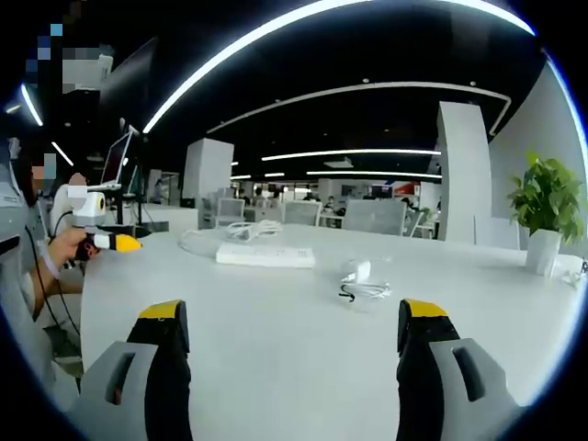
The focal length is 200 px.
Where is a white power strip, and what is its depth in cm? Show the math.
Location: (268, 256)
Edge pixels: (217, 253), (314, 259)
Apparent span = sqrt((314 - 217)**2 + (259 - 253)**2) = 97 px
Actual span ~ 20.5 cm
Depth = focal length * actual span / apparent span = 200 * 20.5 / 97 = 42.3 cm
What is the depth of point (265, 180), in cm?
504.5
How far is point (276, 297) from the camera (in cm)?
26.0
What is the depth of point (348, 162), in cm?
461.5
